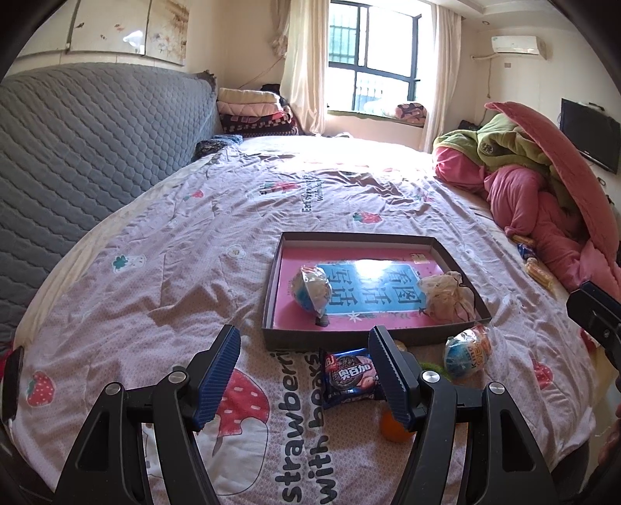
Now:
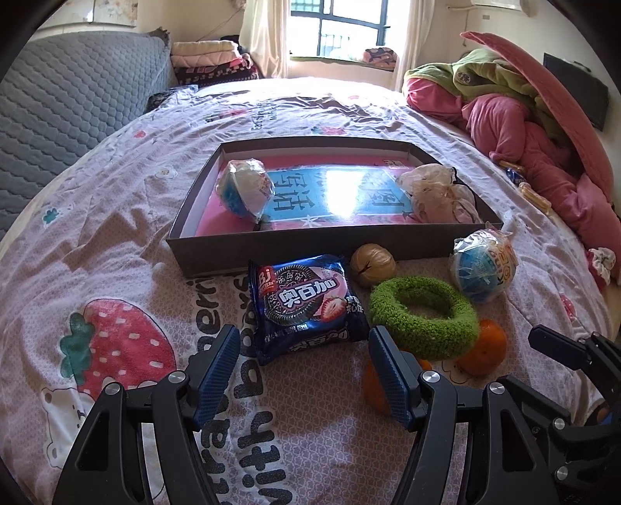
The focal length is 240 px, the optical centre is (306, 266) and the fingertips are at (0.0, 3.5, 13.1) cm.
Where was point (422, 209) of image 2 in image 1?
[432, 309]
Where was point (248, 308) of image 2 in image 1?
[317, 377]
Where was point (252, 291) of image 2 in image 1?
[321, 367]
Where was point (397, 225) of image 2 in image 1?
[412, 327]
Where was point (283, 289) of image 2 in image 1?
[340, 369]
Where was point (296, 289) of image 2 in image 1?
[348, 369]
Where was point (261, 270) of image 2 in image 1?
[328, 356]
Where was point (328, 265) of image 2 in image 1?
[367, 354]
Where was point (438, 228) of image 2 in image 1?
[440, 327]
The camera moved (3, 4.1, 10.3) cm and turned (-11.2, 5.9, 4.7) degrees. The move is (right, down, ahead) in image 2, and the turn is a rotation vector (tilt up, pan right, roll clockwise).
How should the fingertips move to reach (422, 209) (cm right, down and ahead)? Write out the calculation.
In image 1: (432, 309)
Lens distortion: too large to triangulate
Depth: about 20.5 cm
Right of the camera: about 11.0 cm
Down from the camera: about -5.4 cm
Offset = (right, down, depth) - fingertips = (11.0, -5.4, 20.5) - (0.0, 3.5, 13.1) = (11.0, -8.9, 7.4) cm
Would closing now pinch that exact spot? no
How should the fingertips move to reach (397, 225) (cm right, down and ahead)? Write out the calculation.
In image 1: (412, 327)
Lens distortion: too large to triangulate
Depth: about 16.4 cm
Right of the camera: about 6.6 cm
Down from the camera: about -2.9 cm
Offset = (right, down, depth) - fingertips = (6.6, -2.9, 16.4) - (0.0, 3.5, 13.1) = (6.6, -6.4, 3.3) cm
Would closing now pinch that exact spot? no
